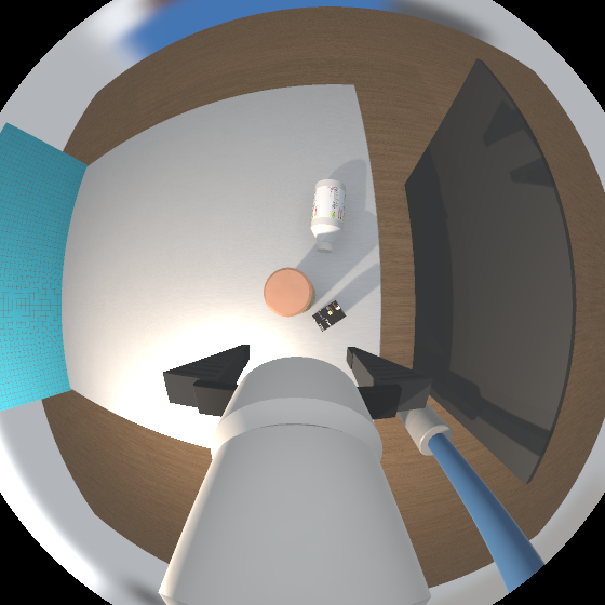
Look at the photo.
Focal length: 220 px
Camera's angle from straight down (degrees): 6
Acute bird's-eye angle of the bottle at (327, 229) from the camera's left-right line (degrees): 83
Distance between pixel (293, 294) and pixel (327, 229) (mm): 139
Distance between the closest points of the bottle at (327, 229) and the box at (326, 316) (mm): 89
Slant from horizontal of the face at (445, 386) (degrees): 90
